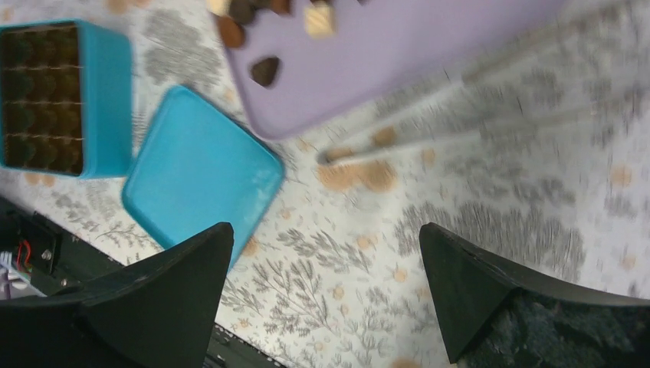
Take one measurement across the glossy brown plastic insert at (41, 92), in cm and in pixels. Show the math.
Actual span ≈ 17.7 cm
Edge pixels: (40, 25), (43, 170)
Apparent span = √((43 − 40)² + (170 − 25)²) = 145 px
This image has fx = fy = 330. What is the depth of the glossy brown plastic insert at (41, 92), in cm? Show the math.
Depth = focal length × actual span ÷ apparent span = 330 × 17.7 ÷ 145 = 40.3 cm
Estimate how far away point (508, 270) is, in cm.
8.8
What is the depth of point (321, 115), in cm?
33.2
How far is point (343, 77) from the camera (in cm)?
32.1
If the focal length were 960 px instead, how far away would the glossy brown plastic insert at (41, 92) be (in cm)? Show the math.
Depth = focal length × actual span ÷ apparent span = 960 × 17.7 ÷ 145 = 117.2 cm
